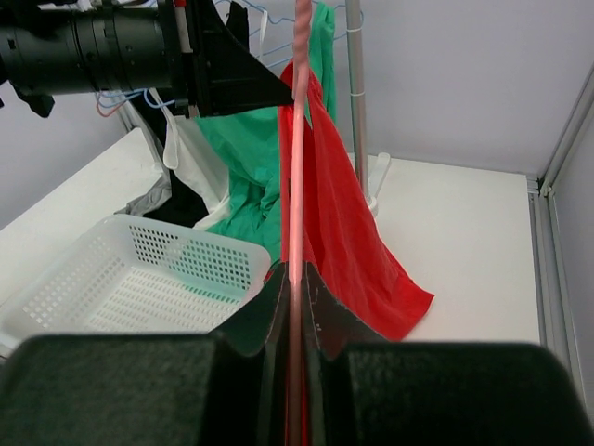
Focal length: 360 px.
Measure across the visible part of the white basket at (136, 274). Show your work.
Physical size ≈ 37.3 cm
Opposite edges: (31, 284), (269, 264)
Size in the image = √((269 − 31)² + (284 − 264)²) = 239 px
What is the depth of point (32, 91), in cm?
25.9
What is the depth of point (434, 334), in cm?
54.4
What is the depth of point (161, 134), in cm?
64.8
